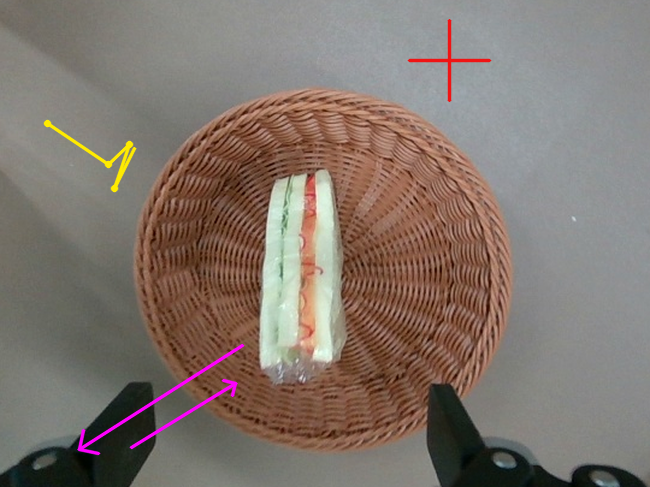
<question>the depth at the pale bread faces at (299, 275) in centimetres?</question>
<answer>31.7 cm</answer>
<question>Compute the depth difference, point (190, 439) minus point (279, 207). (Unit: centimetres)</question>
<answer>12.2 cm</answer>
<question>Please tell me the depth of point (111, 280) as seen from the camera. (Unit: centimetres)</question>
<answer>43.9 cm</answer>
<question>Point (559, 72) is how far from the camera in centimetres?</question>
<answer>35.7 cm</answer>
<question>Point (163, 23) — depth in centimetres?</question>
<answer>37.8 cm</answer>
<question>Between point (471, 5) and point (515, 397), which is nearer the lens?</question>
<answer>Point (471, 5)</answer>
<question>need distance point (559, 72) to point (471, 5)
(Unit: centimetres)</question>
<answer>8.6 cm</answer>
